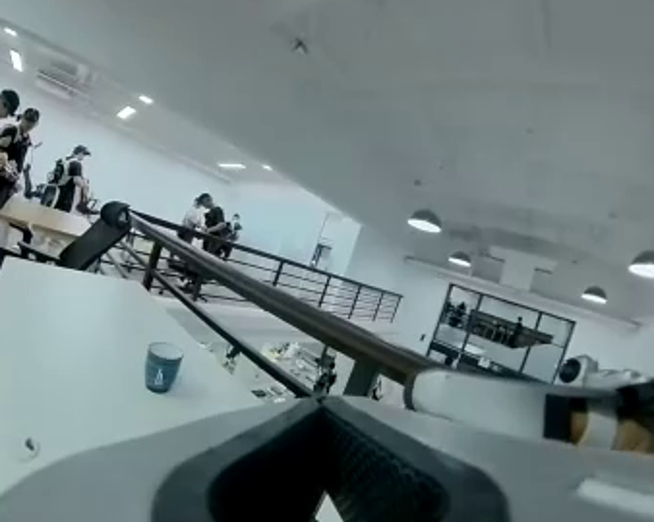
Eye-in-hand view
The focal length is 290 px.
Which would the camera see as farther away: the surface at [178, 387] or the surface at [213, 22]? The surface at [213, 22]
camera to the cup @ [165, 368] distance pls 0.52 m
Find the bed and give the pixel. This image doesn't seem to have a bed in it.
